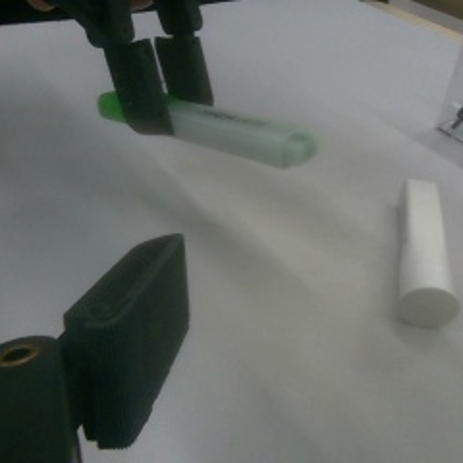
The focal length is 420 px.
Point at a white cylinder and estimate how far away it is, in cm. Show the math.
Pixel: (429, 303)
Endpoints: (400, 253), (446, 253)
Span in pixels = 446 - 400 = 46 px
Actual span ≈ 2.1 cm
Distance from the camera = focal length · actual span / span in pixels = 420 · 2.1 / 46 = 19.2 cm
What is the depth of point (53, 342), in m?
0.064
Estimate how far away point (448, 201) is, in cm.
26.6
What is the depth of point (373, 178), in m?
0.278
